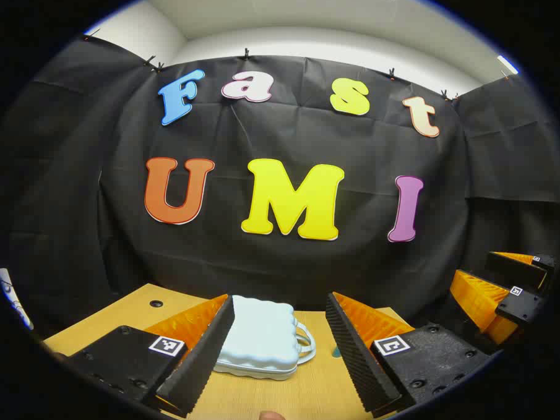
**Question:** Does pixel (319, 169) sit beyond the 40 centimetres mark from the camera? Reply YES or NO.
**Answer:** YES.

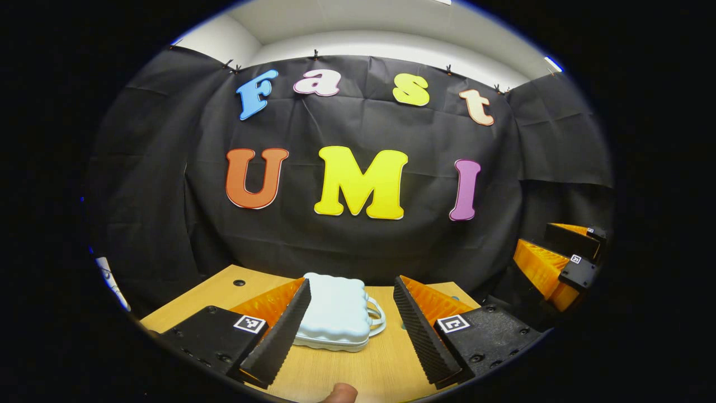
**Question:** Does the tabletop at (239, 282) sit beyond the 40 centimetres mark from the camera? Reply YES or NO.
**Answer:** YES.

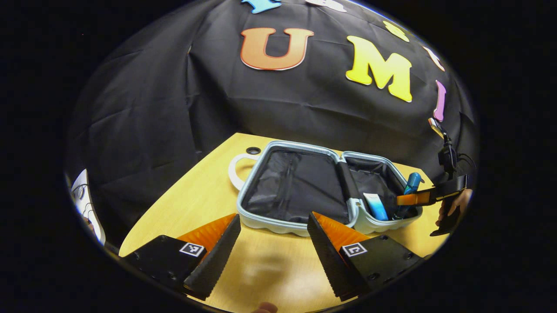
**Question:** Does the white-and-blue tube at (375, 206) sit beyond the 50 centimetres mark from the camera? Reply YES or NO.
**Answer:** NO.

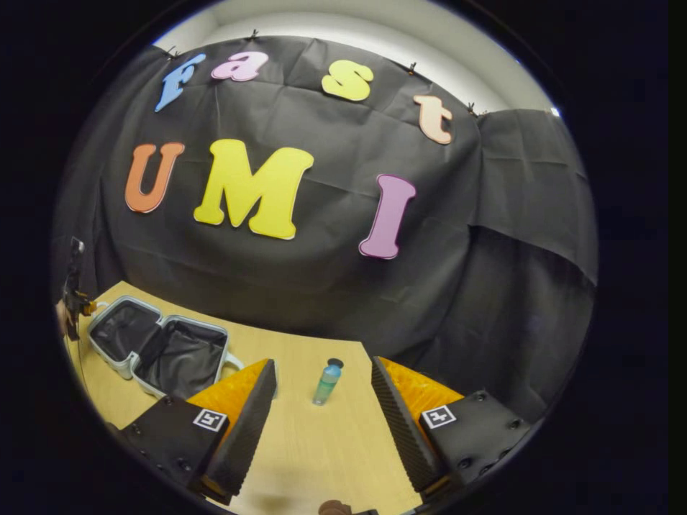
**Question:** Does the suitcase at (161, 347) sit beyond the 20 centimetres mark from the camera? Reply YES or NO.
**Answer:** YES.

